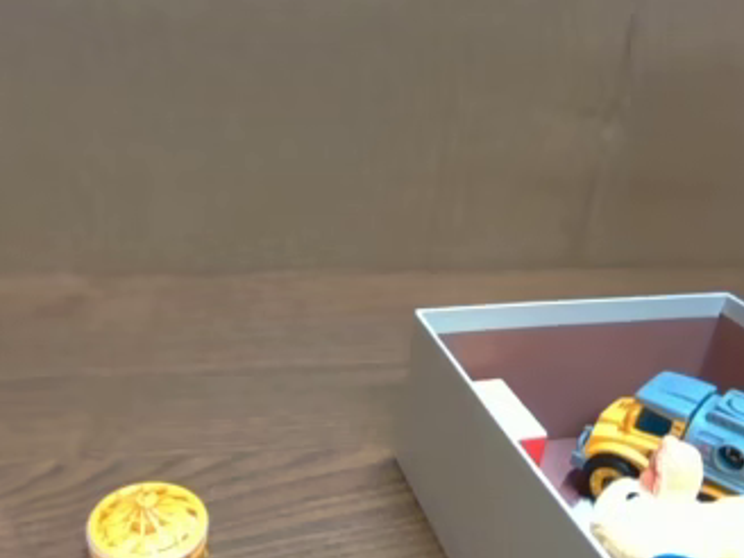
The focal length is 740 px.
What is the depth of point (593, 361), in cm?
40.6
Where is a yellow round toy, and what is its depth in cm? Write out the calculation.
Pixel: (150, 518)
Endpoints: (87, 540), (205, 540)
Size in the image = 205 − 87 = 118 px
Actual size ≈ 4.9 cm
Depth = focal length × actual size / size in the image = 740 × 4.9 / 118 = 30.7 cm
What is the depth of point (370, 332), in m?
0.54
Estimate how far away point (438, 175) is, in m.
0.61
